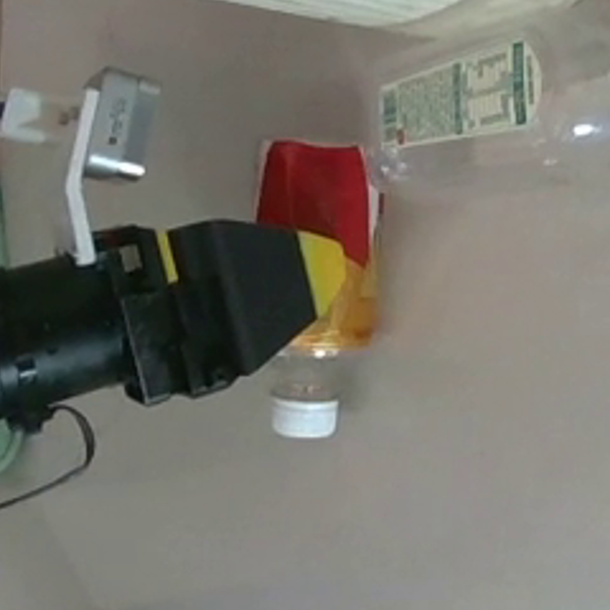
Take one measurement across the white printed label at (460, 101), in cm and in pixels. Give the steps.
Actual span: about 2.8 cm
Edges: (454, 61), (467, 137)
Span in the image = sqrt((467 - 454)^2 + (137 - 61)^2) = 77 px
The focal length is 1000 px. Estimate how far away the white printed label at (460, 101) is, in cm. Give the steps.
Distance from the camera = focal length * actual span / span in the image = 1000 * 2.8 / 77 = 36.4 cm
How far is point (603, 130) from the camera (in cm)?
33.0
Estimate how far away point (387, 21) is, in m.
0.368
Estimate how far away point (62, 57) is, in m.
0.729
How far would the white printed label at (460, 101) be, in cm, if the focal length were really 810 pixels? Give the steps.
Distance from the camera = focal length * actual span / span in the image = 810 * 2.8 / 77 = 29.5 cm
